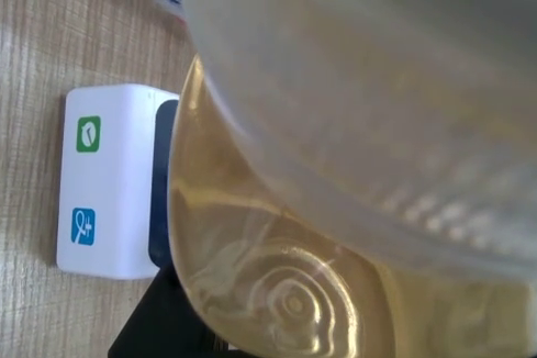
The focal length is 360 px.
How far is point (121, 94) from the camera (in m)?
0.169
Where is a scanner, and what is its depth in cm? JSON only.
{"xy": [102, 187], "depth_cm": 16.9}
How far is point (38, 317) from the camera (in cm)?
18.1
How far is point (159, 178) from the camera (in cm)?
17.4
